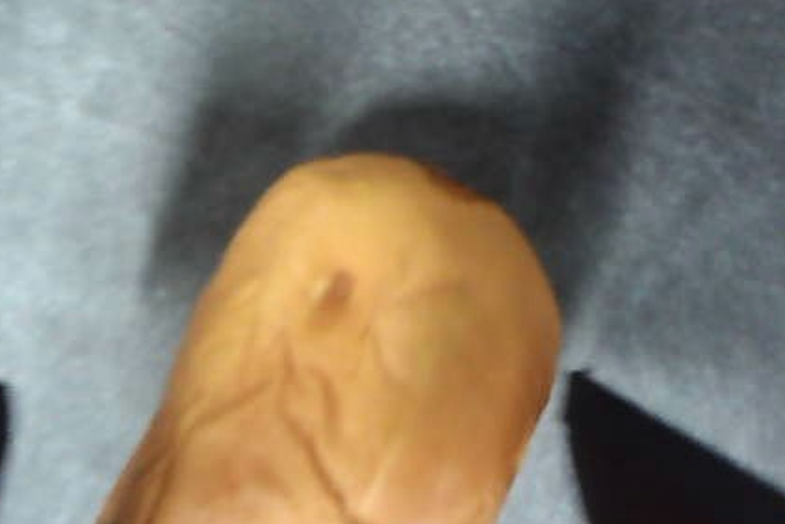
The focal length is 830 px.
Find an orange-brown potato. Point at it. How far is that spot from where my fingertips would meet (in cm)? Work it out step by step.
Where the fingertips would meet: at (290, 404), depth ≈ 12.3 cm
Orange-brown potato: at (303, 504), depth ≈ 9.6 cm
Forward = object depth − fingertip depth = 9.6 − 12.3 = -2.7 cm
Right of the fingertips ≈ 0.1 cm
Down from the fingertips ≈ 0.5 cm
Straight-line distance = √(forward² + right² + down²) = √((-2.7)² + 0.1² + 0.5²) = 2.7 cm
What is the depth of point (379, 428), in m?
0.095
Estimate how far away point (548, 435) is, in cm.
13.8
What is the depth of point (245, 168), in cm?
14.0
